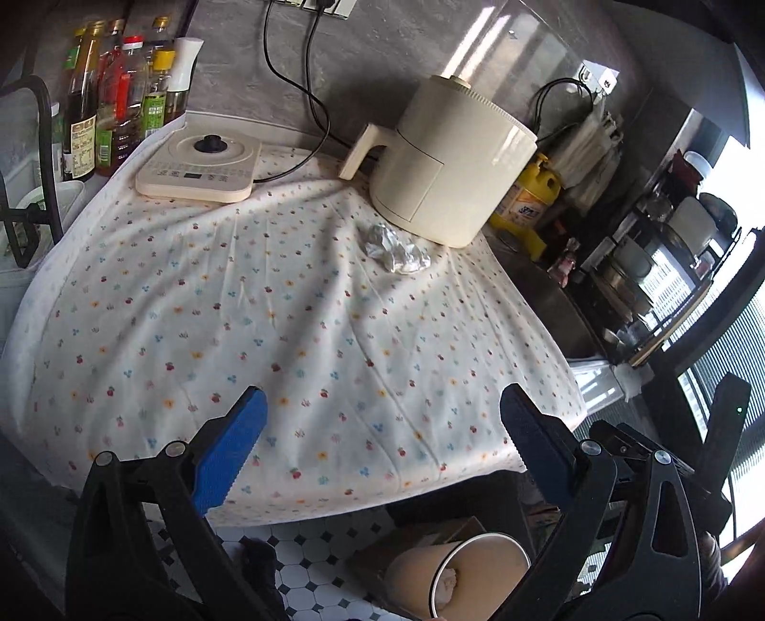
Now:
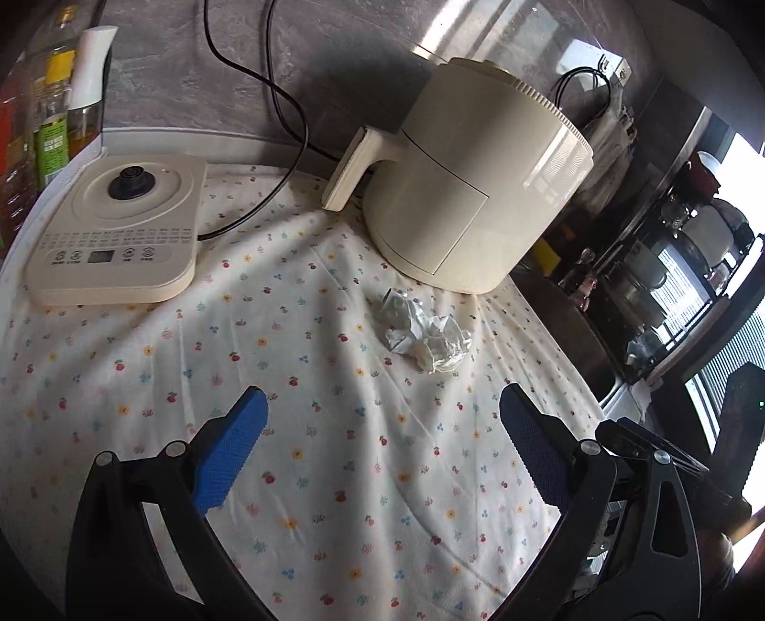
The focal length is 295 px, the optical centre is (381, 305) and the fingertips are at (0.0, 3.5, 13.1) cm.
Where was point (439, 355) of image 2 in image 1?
[399, 260]
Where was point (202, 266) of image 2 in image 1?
[254, 193]
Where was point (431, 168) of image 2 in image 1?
[407, 148]
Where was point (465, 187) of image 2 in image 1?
[428, 158]
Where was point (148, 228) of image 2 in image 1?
[224, 168]
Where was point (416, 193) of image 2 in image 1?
[399, 166]
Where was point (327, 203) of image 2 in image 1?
[341, 173]
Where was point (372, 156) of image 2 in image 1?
[371, 142]
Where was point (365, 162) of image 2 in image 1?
[367, 146]
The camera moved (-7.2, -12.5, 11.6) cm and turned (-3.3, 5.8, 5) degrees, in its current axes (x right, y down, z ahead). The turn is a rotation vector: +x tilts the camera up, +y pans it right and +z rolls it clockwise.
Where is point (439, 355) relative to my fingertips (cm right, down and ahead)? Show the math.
Match in image 1: (399, 260)
Lens distortion: small
With the camera's turn undone = (399, 260) rotated by (3.3, -5.8, -5) degrees = (364, 242)
Parallax in y = 242 - 355 = -113 px
Pixels from centre = 242 - 305 = -63 px
Depth = (focal length * move down - pixels from centre * move ahead) / parallax = (295 * (-12.5) - (-63) * 11.6) / (-113) = (-3687.5 - (-730.8)) / (-113) = -2956.7 / (-113) = 26.2 cm
Right of the camera = (x - centre x) * depth / focal length = (439 - 381) * 26.2 / 295 = 5.2 cm
Down from the camera = (y - centre y) * depth / focal length = (355 - 305) * 26.2 / 295 = 4.4 cm
From the fingertips = (right, down, depth) - fingertips = (5.2, 4.4, 26.2) - (0.0, 3.5, 13.1) = (5.2, 0.9, 13.1) cm
Would closing now pinch that exact spot? no
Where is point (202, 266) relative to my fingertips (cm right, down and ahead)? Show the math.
Match in image 1: (254, 193)
Lens distortion: too large to triangulate
Estimated depth: about 21.3 cm
Right of the camera: about -15.1 cm
Down from the camera: about -3.3 cm
From the fingertips = (right, down, depth) - fingertips = (-15.1, -3.3, 21.3) - (0.0, 3.5, 13.1) = (-15.1, -6.8, 8.2) cm
Would closing now pinch that exact spot? no
